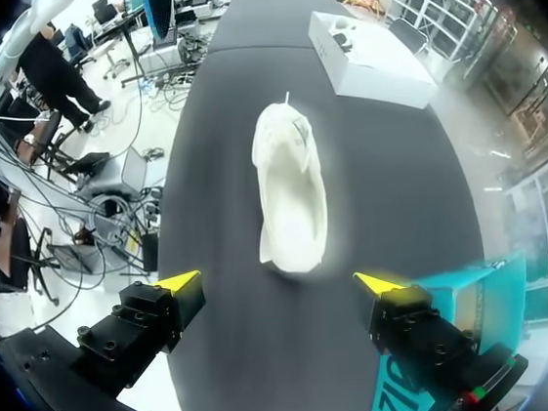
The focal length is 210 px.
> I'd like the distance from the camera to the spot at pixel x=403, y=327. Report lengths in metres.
roughly 0.052 metres
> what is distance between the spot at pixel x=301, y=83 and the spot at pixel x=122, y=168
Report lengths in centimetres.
roughly 93.6 centimetres
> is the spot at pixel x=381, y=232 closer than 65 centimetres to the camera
yes
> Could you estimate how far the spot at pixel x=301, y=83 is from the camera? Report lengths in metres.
roughly 0.434 metres
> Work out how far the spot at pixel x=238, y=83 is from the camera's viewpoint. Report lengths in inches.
roughly 17.0 inches
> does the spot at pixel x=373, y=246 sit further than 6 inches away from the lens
yes
